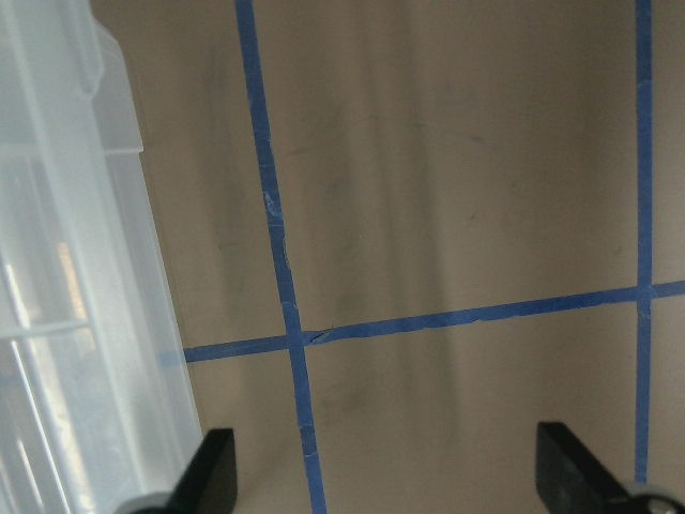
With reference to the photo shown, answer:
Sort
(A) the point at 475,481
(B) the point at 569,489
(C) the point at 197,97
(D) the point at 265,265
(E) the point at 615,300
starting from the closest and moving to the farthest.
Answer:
1. (B) the point at 569,489
2. (C) the point at 197,97
3. (D) the point at 265,265
4. (E) the point at 615,300
5. (A) the point at 475,481

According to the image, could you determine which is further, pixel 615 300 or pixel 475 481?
pixel 475 481

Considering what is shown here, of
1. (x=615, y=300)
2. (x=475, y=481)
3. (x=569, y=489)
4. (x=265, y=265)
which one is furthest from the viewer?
(x=475, y=481)

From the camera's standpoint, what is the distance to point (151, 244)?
0.304 m

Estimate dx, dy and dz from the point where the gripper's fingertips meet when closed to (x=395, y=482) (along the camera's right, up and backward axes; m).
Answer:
(0.024, -0.102, -0.192)

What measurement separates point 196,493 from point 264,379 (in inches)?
8.67

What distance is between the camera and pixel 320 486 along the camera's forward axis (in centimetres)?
34.9

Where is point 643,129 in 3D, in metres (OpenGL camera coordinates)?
(0.186, 0.080, -0.309)

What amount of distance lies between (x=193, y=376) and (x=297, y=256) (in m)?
0.105

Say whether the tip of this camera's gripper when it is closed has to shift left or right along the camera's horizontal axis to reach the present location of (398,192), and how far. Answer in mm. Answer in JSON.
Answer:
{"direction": "right", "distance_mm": 22}

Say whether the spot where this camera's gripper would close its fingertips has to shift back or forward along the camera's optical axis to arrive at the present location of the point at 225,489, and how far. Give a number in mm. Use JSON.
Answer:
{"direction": "back", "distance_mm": 26}

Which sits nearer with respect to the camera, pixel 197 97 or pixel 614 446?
pixel 197 97

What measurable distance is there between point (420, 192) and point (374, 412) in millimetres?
152

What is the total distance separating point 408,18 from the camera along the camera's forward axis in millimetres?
287

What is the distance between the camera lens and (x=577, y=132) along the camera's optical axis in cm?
30.7

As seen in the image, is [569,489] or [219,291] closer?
[569,489]

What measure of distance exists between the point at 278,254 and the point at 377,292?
6.8cm

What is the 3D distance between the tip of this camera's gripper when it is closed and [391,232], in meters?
0.171

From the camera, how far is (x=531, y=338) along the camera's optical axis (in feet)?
1.100

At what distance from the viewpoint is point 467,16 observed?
0.948ft

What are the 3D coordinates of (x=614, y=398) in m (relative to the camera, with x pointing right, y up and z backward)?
(0.190, -0.100, -0.349)

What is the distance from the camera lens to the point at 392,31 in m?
0.288

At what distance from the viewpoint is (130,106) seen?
0.287 metres

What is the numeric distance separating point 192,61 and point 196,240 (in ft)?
0.341

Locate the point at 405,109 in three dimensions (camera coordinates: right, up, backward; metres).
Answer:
(0.036, 0.088, -0.298)

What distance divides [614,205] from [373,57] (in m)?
0.180

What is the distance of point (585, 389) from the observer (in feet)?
1.135
